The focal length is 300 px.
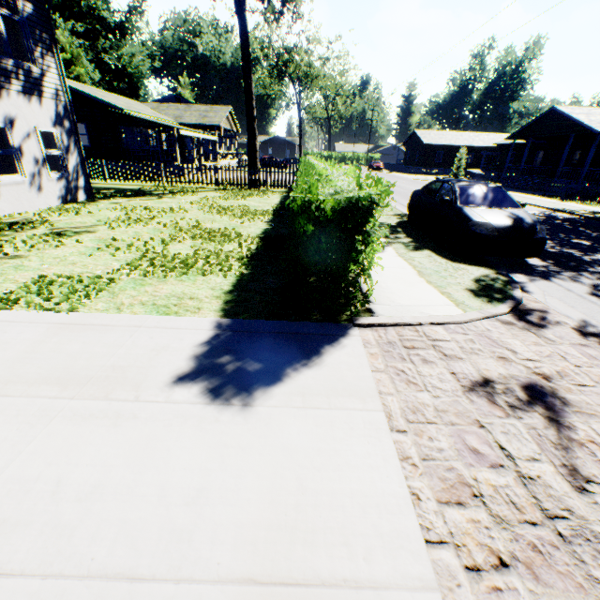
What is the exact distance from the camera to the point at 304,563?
5.54 feet

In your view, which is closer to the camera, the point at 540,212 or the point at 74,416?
the point at 74,416

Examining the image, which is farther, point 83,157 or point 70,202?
point 83,157

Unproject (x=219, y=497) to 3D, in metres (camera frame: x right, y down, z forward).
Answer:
(-0.53, 1.31, 2.00)

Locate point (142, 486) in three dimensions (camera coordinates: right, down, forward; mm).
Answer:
(-1068, 1266, 2041)

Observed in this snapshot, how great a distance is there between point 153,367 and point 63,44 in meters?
60.5

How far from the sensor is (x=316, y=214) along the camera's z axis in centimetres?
366

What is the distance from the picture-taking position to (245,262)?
618 centimetres

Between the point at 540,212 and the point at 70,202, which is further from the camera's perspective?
the point at 540,212

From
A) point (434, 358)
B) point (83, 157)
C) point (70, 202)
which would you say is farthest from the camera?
point (83, 157)

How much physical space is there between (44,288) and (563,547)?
663cm

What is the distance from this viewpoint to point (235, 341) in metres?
3.64

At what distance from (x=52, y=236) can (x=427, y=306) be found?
28.5ft

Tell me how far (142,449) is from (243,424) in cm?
77

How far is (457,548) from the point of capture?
1.79m

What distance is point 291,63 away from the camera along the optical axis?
50094 mm

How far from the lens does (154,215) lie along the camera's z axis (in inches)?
407

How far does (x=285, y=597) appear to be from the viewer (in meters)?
1.56

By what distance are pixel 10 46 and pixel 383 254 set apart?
44.2 ft

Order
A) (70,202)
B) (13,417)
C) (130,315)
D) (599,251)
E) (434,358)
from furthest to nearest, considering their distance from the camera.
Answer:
(70,202) → (599,251) → (130,315) → (434,358) → (13,417)

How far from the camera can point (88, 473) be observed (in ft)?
6.89

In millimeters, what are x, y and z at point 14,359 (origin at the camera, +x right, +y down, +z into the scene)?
(-3020, 630, 3174)

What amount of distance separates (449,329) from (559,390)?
1.29 m
